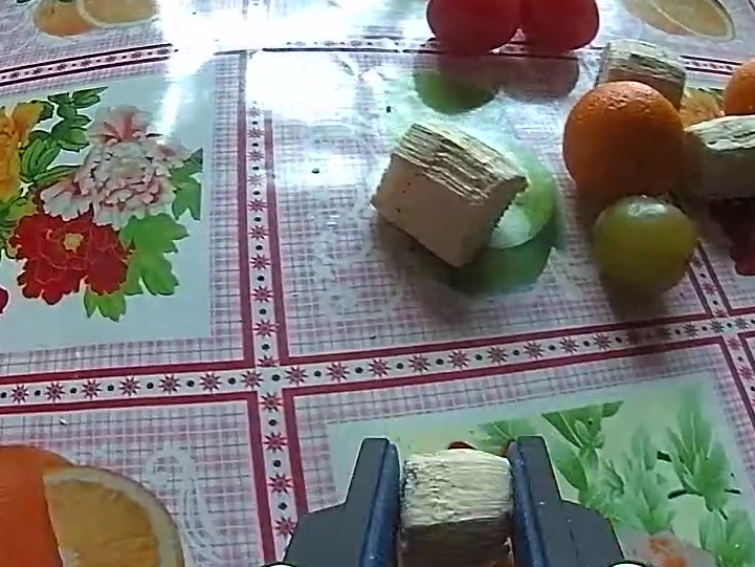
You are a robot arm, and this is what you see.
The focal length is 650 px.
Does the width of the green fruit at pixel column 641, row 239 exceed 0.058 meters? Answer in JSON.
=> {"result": false}
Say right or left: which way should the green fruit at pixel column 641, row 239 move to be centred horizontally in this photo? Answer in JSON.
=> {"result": "left"}
